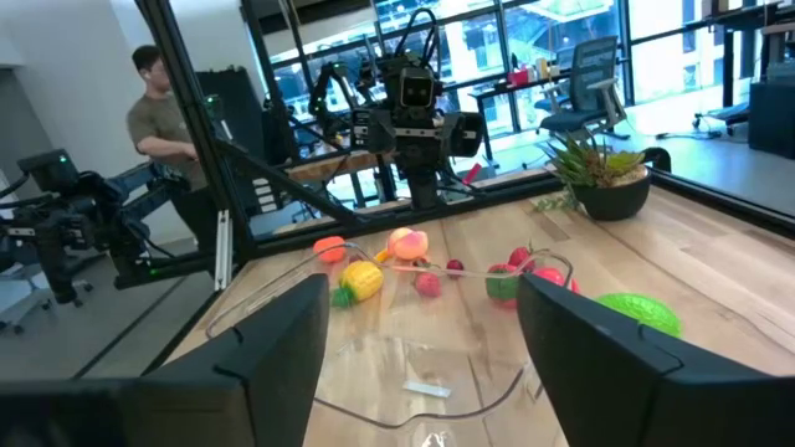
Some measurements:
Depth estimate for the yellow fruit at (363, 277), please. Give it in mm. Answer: about 508 mm
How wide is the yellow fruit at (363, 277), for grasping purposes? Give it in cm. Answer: about 4.7 cm
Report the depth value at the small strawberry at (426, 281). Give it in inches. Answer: about 20.0 in
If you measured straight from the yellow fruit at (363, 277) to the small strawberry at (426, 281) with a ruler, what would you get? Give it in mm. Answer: about 79 mm
